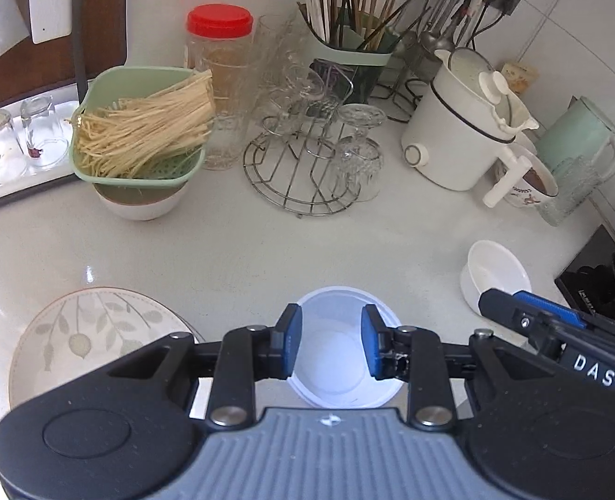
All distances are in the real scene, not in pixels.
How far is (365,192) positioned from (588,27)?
951 millimetres

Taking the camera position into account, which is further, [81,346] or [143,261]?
[143,261]

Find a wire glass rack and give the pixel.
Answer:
[319,163]

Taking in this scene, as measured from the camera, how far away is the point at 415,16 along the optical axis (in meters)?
0.549

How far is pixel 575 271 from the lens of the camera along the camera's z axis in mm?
560

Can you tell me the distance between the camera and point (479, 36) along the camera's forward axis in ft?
2.328

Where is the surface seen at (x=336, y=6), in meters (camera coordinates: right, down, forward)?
(0.036, -0.347, 0.412)

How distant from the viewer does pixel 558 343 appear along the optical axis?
13.6 cm

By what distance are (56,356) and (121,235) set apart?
163 mm

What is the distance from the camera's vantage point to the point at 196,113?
290mm

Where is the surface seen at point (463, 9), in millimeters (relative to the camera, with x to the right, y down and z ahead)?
(277, -437, 478)

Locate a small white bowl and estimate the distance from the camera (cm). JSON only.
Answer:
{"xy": [496, 274], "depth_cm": 47.3}

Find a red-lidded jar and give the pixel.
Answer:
(219, 79)

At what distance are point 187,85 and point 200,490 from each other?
1.156 feet

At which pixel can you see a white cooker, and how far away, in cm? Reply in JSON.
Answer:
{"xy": [463, 135], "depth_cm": 48.0}

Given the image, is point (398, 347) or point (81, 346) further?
point (81, 346)

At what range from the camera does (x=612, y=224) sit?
0.770 meters

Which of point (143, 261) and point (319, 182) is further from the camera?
point (319, 182)

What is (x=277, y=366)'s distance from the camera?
10.0cm

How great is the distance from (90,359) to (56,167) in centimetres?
25.6

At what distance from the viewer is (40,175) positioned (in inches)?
13.47

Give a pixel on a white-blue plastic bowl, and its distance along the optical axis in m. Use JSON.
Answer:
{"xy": [342, 349], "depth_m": 0.358}

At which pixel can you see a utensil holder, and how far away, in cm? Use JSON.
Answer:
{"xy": [351, 60], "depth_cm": 49.4}
